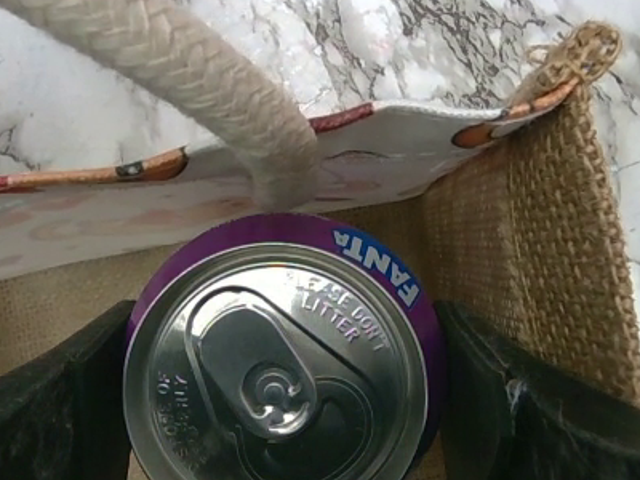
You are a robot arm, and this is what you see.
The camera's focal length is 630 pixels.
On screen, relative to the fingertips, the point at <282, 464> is lower.
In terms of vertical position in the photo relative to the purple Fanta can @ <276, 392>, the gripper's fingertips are further up.
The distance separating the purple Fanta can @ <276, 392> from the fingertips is 0.040 m.
